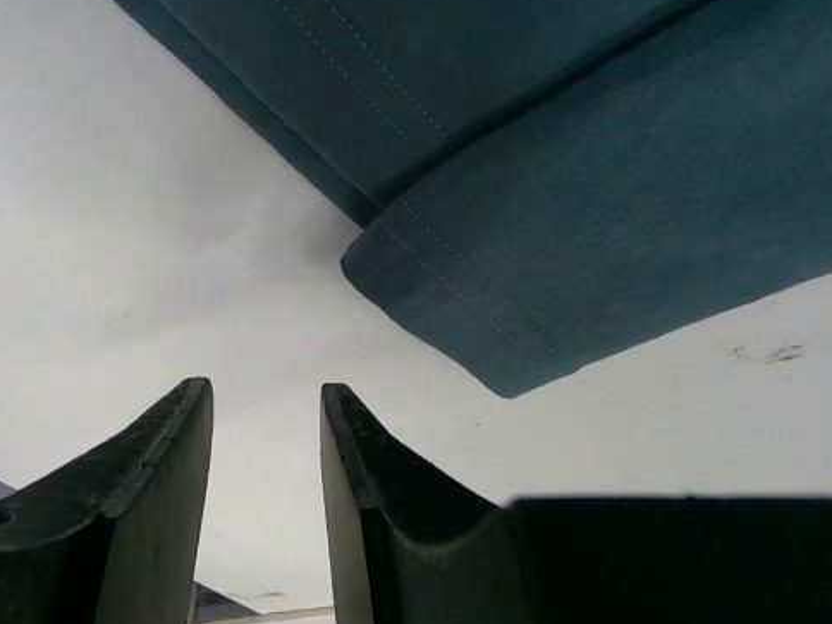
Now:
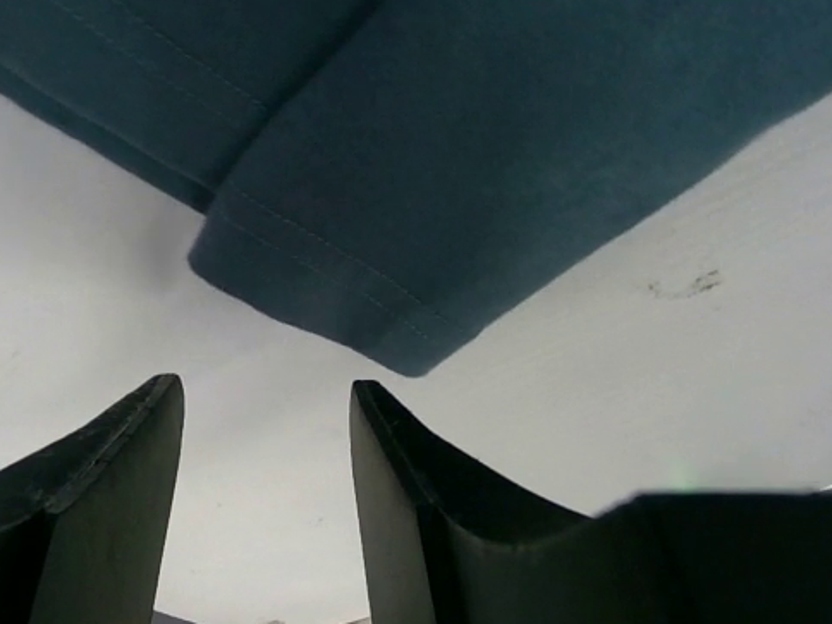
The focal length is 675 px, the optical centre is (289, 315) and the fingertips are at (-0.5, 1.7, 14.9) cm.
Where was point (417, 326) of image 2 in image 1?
[527, 354]
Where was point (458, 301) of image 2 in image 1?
[572, 339]
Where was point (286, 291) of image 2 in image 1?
[423, 306]
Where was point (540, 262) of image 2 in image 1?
[662, 318]
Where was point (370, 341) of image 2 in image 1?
[481, 361]
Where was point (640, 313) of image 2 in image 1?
[718, 371]
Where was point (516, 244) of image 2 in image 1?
[647, 301]
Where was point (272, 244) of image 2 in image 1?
[425, 264]
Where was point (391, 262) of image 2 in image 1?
[526, 296]
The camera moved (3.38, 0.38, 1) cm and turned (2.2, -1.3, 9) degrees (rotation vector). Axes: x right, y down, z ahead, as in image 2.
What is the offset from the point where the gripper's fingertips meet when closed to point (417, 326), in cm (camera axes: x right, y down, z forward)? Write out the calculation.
In image 1: (527, 354)
Lens distortion: small
With the camera's turn undone = (527, 354) rotated by (-2.2, 1.3, -9) degrees = (550, 341)
Shift in x = 550 - 417 = 133 px
Pixels from centre = 550 - 289 = 261 px
Depth = (focal length * move right - pixels from centre * move ahead) / shift = (675 * 3.38 - 261 * 1) / 133 = (2281.5 - 261) / 133 = 2020.5 / 133 = 15.2 cm
Right of the camera = (x - centre x) * depth / focal length = (417 - 289) * 15.2 / 675 = 2.9 cm
Down from the camera = (y - centre y) * depth / focal length = (326 - 315) * 15.2 / 675 = 0.2 cm
From the fingertips = (right, down, depth) - fingertips = (2.9, 0.2, 15.2) - (-0.5, 1.7, 14.9) = (3.4, -1.5, 0.3) cm
Between the fingers? maybe
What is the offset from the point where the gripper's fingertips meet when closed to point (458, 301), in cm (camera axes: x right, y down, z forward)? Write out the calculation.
In image 1: (572, 339)
Lens distortion: small
With the camera's turn undone = (572, 339) rotated by (-2.2, 1.3, -9) degrees = (593, 319)
Shift in x = 593 - 458 = 135 px
Pixels from centre = 593 - 289 = 304 px
Depth = (focal length * move right - pixels from centre * move ahead) / shift = (675 * 3.38 - 304 * 1) / 135 = (2281.5 - 304) / 135 = 1977.5 / 135 = 14.6 cm
Right of the camera = (x - centre x) * depth / focal length = (458 - 289) * 14.6 / 675 = 3.7 cm
Down from the camera = (y - centre y) * depth / focal length = (301 - 315) * 14.6 / 675 = -0.3 cm
From the fingertips = (right, down, depth) - fingertips = (3.7, -0.3, 14.6) - (-0.5, 1.7, 14.9) = (4.2, -2.0, -0.3) cm
Between the fingers? maybe
